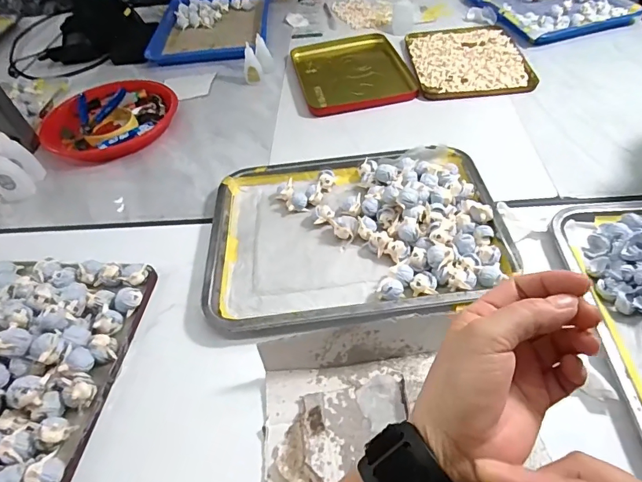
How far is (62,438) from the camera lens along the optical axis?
386 millimetres

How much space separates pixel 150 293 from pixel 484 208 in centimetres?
40.2

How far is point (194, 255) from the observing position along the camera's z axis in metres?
0.538

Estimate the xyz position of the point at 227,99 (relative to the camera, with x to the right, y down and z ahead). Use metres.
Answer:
(-0.177, -0.268, 0.813)

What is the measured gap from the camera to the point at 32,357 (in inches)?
16.33

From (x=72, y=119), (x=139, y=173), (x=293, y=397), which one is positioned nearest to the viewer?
(x=293, y=397)

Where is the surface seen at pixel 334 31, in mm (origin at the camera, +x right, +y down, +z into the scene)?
(34, -485, 977)

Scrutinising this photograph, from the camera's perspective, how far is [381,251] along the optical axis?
0.484 m

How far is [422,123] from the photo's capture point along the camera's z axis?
0.684 metres

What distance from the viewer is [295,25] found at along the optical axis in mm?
1020

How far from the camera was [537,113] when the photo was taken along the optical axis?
661mm

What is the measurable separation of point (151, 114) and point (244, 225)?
371 mm

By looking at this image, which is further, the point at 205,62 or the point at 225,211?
the point at 205,62

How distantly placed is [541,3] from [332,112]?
603mm

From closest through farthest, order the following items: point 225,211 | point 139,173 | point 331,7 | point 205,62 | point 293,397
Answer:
point 293,397 → point 225,211 → point 139,173 → point 205,62 → point 331,7

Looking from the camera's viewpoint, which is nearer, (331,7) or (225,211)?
(225,211)

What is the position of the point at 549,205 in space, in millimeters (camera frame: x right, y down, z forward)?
(287, -44, 515)

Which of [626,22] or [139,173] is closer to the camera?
[139,173]

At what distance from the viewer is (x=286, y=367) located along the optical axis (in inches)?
15.79

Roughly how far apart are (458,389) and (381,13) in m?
1.014

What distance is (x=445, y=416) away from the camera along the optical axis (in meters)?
0.199

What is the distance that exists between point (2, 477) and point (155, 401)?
0.124 meters

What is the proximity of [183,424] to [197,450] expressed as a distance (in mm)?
30
